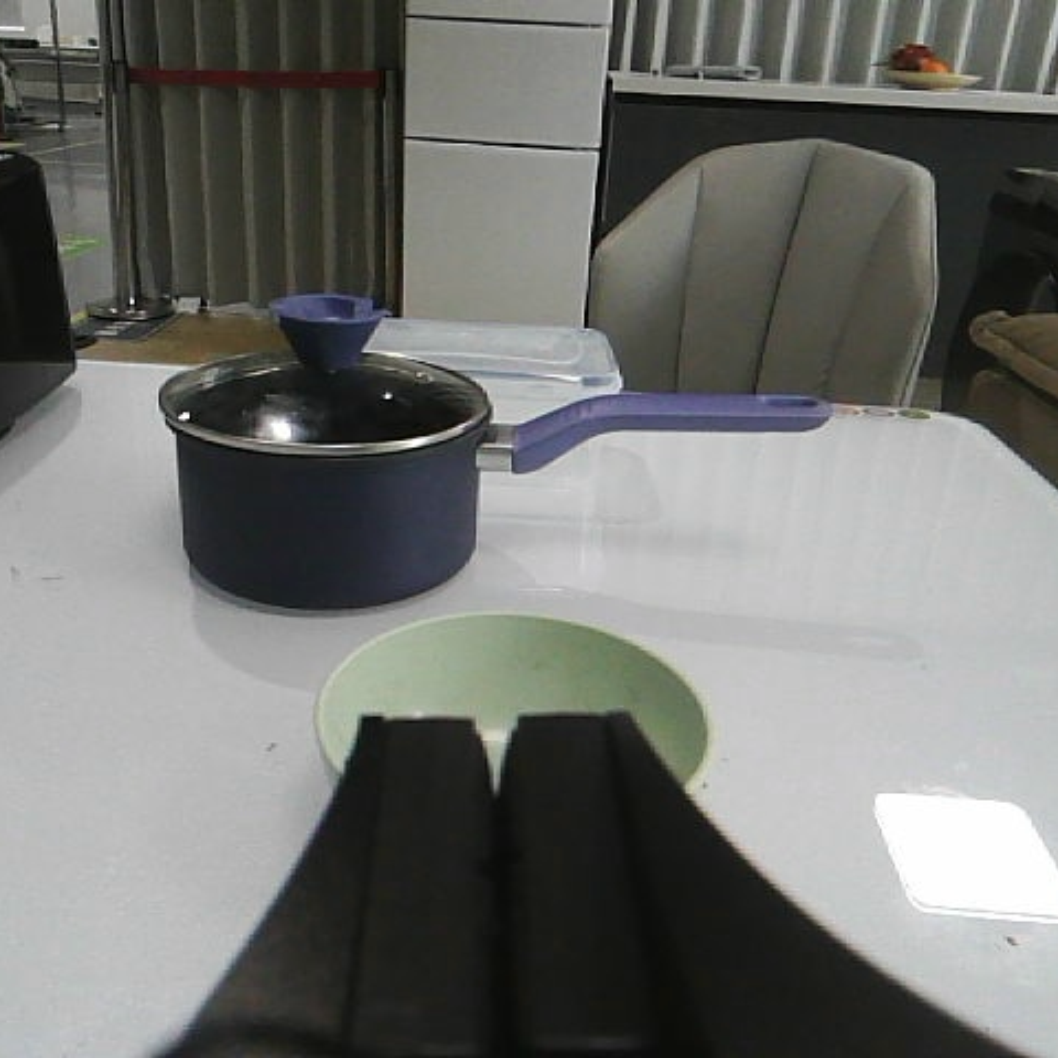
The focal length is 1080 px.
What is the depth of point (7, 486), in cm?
66.6
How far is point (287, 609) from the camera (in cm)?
54.4
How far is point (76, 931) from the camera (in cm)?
34.7
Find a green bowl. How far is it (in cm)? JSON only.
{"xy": [512, 688], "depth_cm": 43.4}
